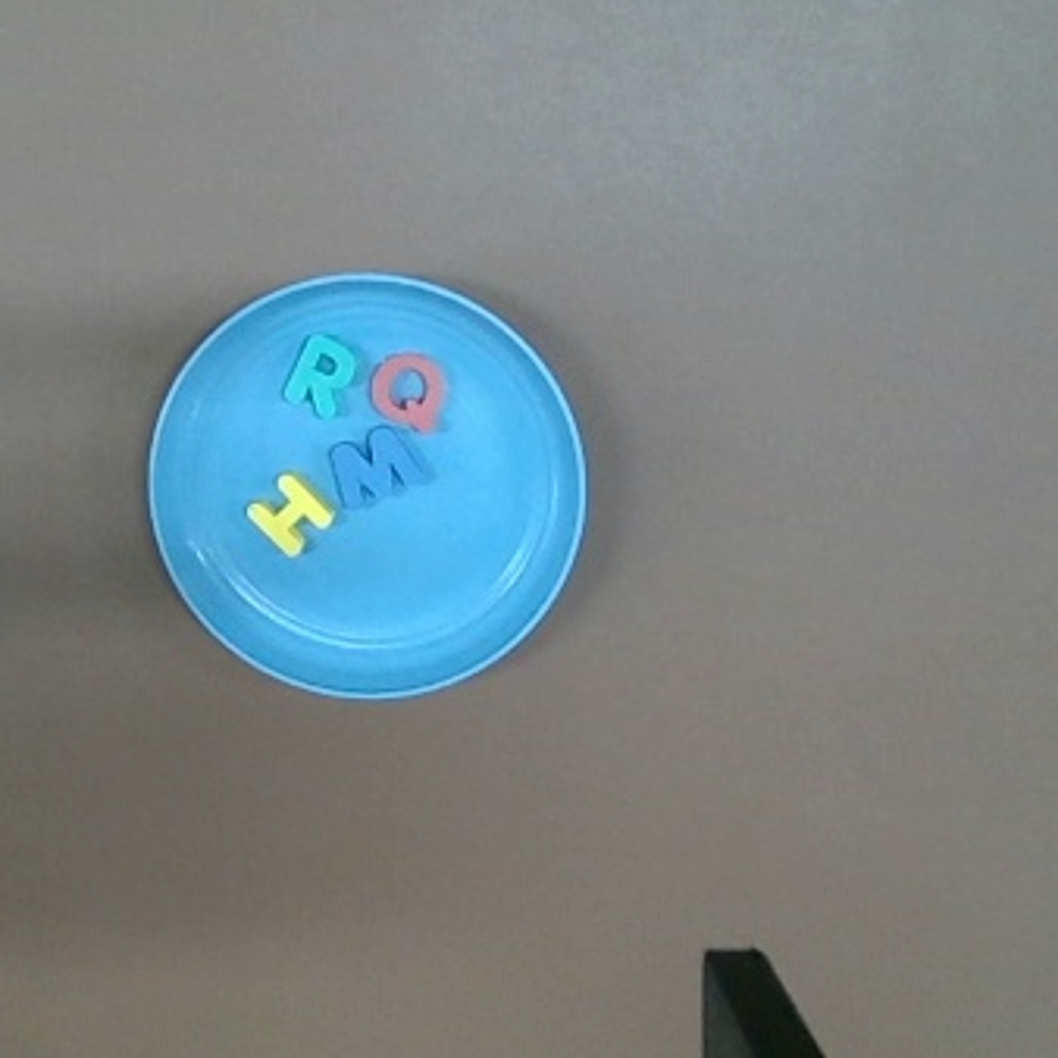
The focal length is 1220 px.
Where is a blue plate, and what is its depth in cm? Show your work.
Position in the image: (433, 524)
Edge pixels: (148, 485), (583, 485)
Apparent span = 583 − 148 = 435 px
Real span ≈ 19.7 cm
Distance from the camera = focal length × real span / apparent span = 1220 × 19.7 / 435 = 55.3 cm
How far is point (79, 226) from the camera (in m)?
0.543
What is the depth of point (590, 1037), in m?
0.648
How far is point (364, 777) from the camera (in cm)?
61.0
